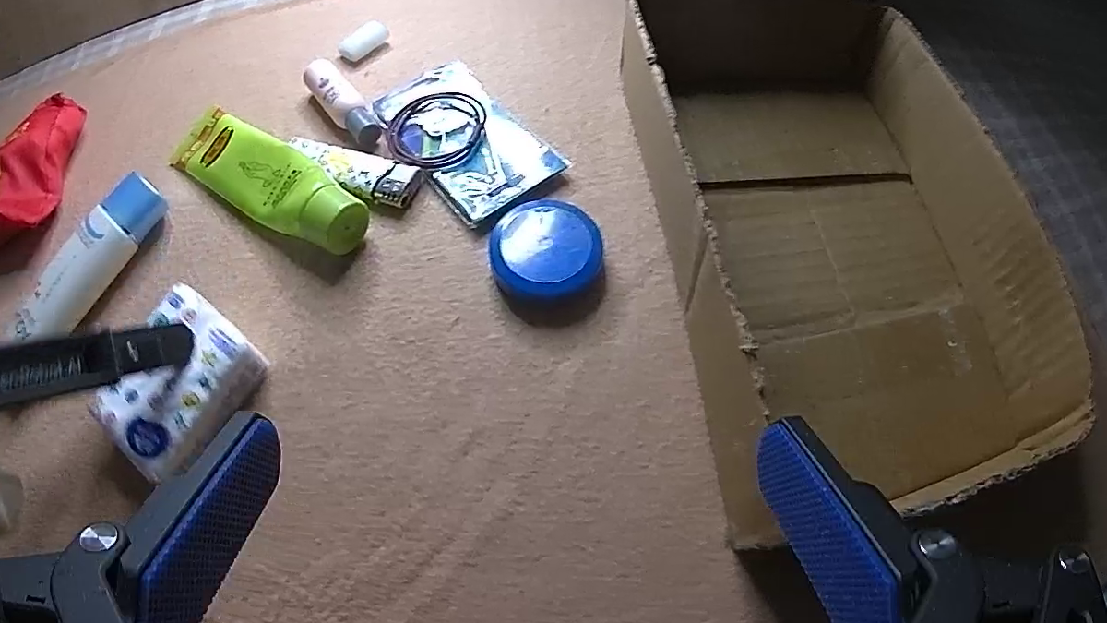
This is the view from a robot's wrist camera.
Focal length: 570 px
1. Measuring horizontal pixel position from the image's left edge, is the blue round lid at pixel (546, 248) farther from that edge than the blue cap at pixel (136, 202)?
yes
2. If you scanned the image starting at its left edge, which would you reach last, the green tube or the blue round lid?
the blue round lid
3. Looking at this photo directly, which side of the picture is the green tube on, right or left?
left
